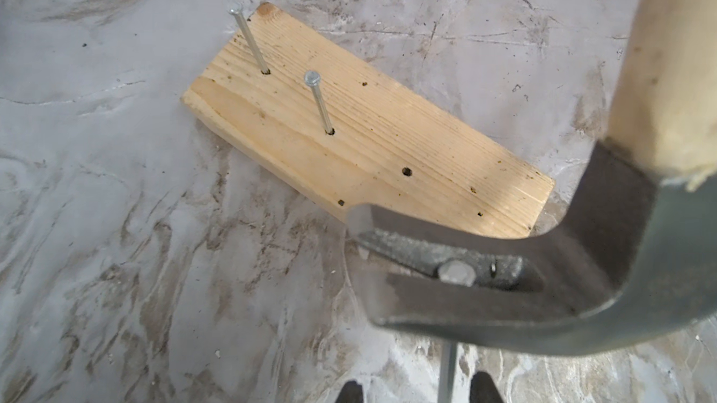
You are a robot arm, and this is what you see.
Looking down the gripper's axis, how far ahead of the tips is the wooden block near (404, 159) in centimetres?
11.9 centimetres.

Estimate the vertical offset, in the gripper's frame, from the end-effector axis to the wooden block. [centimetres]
1.5 centimetres up.

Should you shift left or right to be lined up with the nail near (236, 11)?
Left.

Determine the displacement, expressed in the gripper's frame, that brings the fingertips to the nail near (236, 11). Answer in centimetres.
9.6 centimetres left, 8.1 centimetres up, 16.8 centimetres forward.

